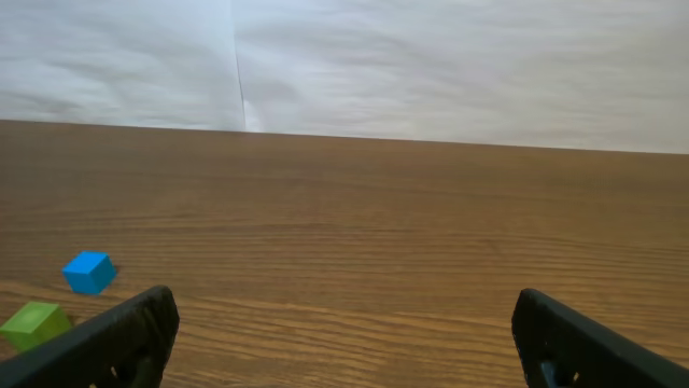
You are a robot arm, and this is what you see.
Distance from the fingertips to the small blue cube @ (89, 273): 308 mm.
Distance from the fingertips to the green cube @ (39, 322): 286 mm.
